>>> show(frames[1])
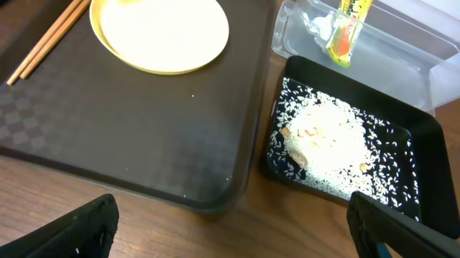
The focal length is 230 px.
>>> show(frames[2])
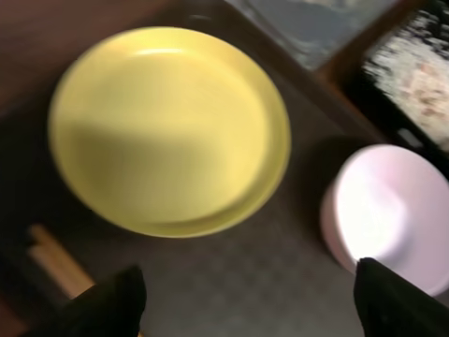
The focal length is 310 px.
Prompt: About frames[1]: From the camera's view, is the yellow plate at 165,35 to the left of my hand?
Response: Yes.

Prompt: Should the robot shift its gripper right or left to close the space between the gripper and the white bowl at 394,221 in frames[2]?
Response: Right.

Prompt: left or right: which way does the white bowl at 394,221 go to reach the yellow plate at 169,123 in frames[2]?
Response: Left.

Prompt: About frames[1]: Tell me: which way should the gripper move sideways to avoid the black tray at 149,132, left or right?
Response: Right.

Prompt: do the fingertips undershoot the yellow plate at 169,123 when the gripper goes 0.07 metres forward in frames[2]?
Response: Yes.

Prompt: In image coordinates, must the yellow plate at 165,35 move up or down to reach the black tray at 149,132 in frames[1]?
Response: Down.

